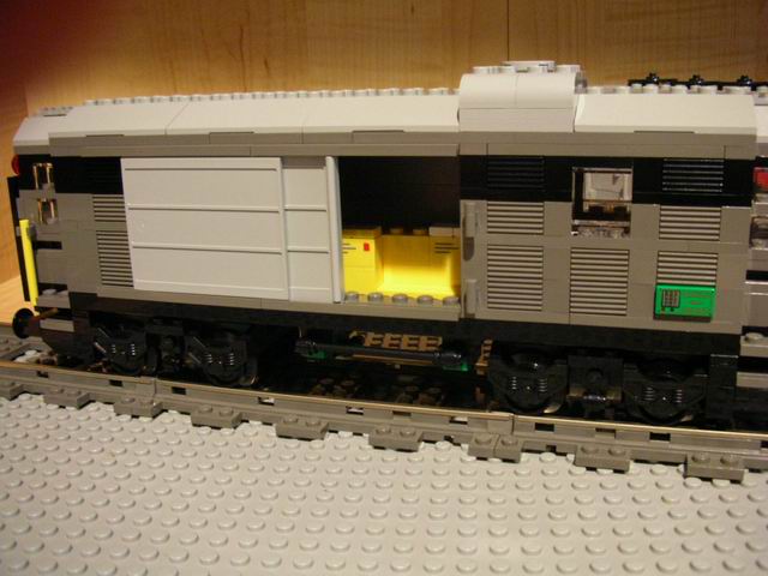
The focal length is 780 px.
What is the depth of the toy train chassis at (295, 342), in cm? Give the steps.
Edge pixels: (43, 338), (734, 382)
True size ≈ 24.3 cm
Apparent size = √((734 - 43)² + (382 - 338)²) = 692 px
Distance = focal length · true size / apparent size = 780 · 24.3 / 692 = 27.4 cm
